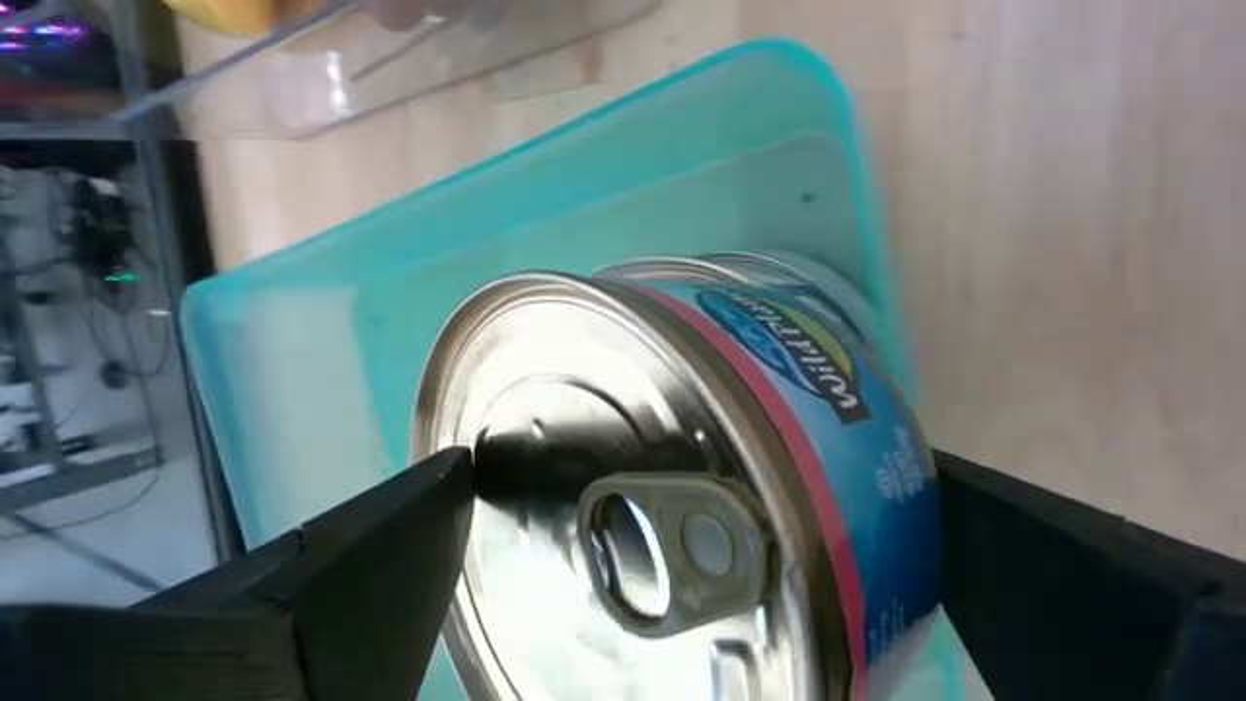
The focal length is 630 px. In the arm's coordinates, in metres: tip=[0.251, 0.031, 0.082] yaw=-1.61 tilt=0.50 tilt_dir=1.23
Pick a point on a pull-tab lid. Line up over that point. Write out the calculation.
Pull-tab lid: pixel (680, 509)
Spot straight below the gripper: (686, 467)
Gap right in the image ≈ 0.009 m
Gap up in the image ≈ 0.004 m
Image right, in the arm's axes = (cos(yaw), sin(yaw)) = (cos(-1.61), sin(-1.61)) = (-0.039, -0.999)
Image up, in the arm's axes = (-sin(yaw), cos(yaw)) = (0.999, -0.039)
Move = gap right * image right + gap up * image up = 0.009 * (-0.039, -0.999) + 0.004 * (0.999, -0.039) = (0.004, -0.009) m
Goal = tip + move = (0.251, 0.031) + (0.004, -0.009) = (0.255, 0.022) m
Length of the move = sqrt(0.004^2 + (-0.009)^2) = 0.010 m
Lined up before moving (within 0.02 m)? 0.010 < 0.02, so yes
